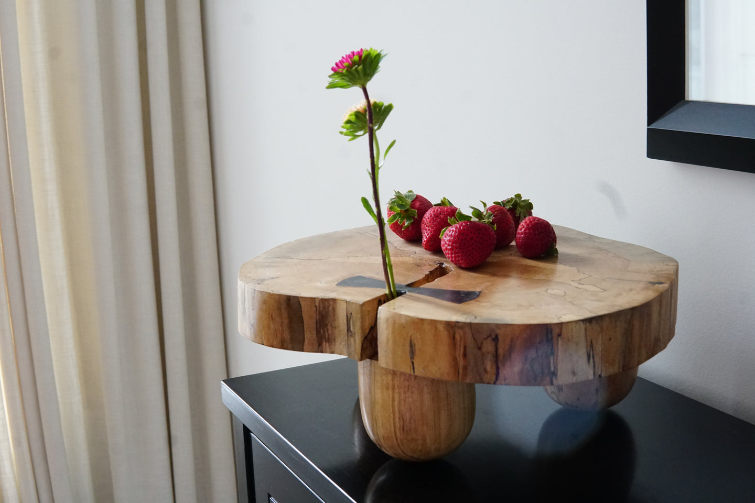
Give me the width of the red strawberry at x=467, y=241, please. 4.0 centimeters
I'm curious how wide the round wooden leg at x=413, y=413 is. 8.0 centimeters
